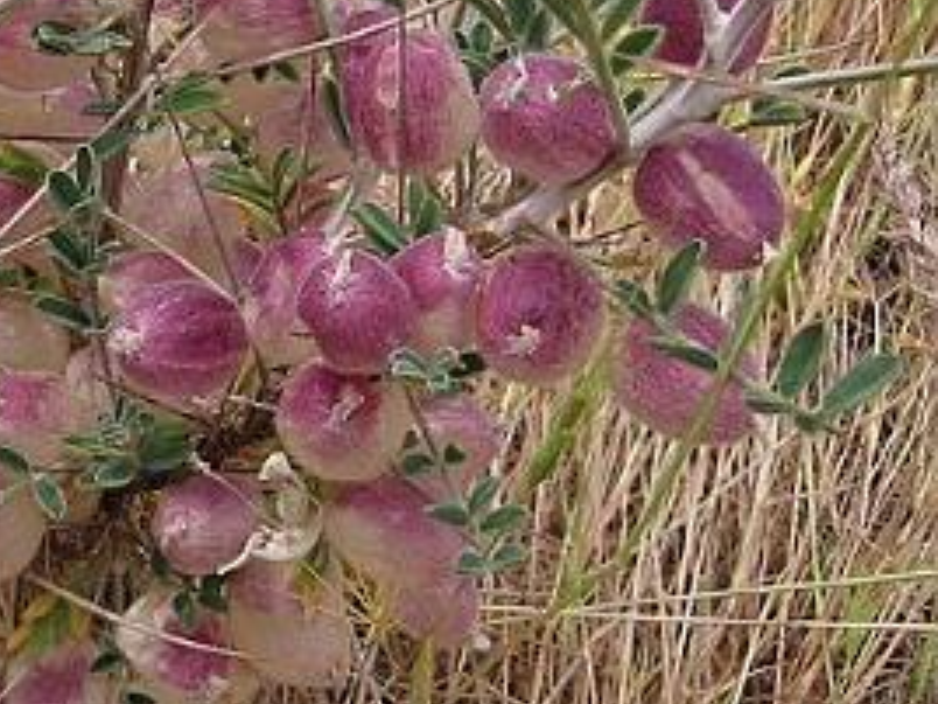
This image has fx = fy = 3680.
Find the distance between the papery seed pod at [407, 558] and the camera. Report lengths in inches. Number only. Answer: 21.6
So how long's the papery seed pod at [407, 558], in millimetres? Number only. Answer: 29
